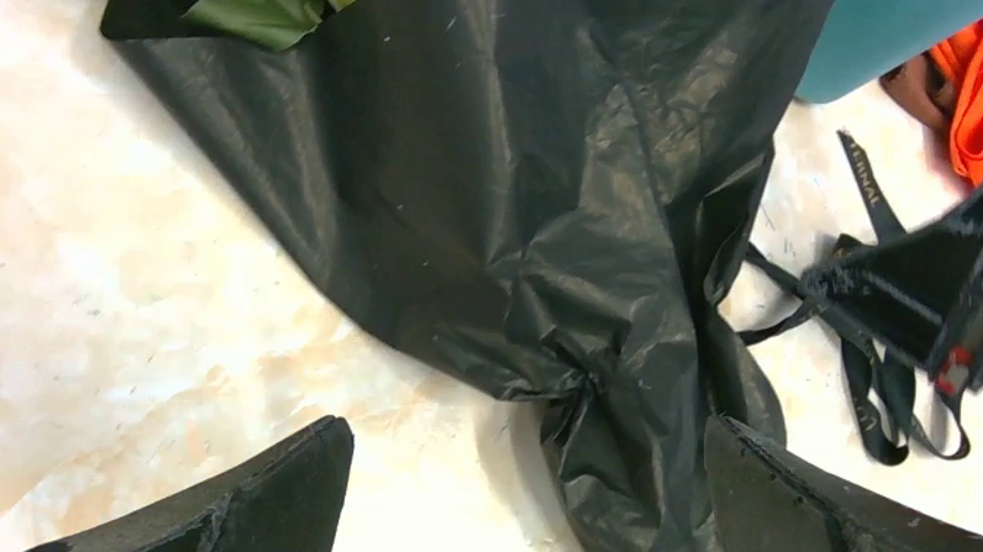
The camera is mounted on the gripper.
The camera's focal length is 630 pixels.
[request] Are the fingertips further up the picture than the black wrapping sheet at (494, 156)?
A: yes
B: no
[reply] B
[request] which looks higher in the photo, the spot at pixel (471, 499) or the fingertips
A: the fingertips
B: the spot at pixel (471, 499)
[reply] A
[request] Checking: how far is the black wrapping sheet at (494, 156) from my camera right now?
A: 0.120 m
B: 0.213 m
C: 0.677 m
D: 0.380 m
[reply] B
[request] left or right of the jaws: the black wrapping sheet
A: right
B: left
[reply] B
